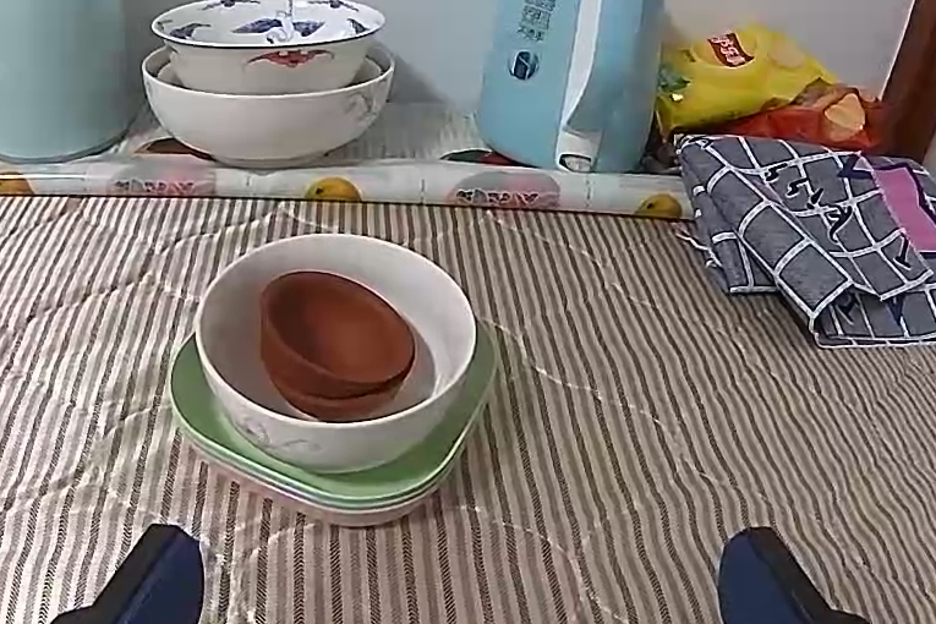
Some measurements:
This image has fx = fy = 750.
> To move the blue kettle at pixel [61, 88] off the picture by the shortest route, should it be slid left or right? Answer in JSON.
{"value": "left"}
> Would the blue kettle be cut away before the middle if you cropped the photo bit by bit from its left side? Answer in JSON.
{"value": "yes"}
